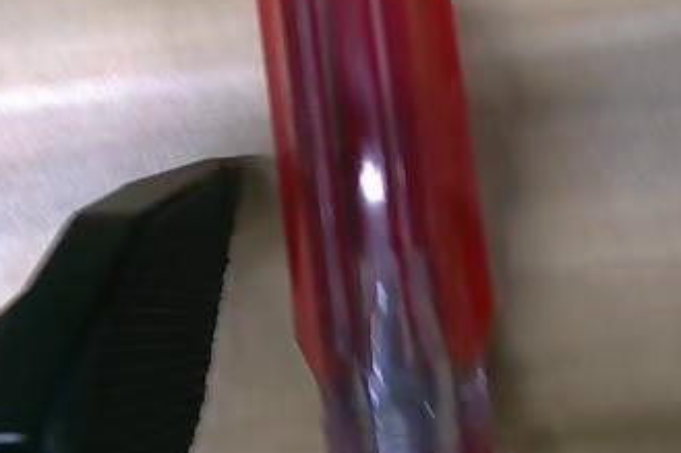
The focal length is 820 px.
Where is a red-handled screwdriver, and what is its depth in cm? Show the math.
Location: (371, 209)
Edge pixels: (281, 216), (478, 190)
Span in the image = √((478 − 281)² + (216 − 190)²) = 199 px
Actual span ≈ 2.3 cm
Distance from the camera = focal length × actual span / span in the image = 820 × 2.3 / 199 = 9.5 cm
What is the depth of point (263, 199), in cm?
10.4
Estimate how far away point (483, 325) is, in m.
0.093
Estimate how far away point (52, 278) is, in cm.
6.8
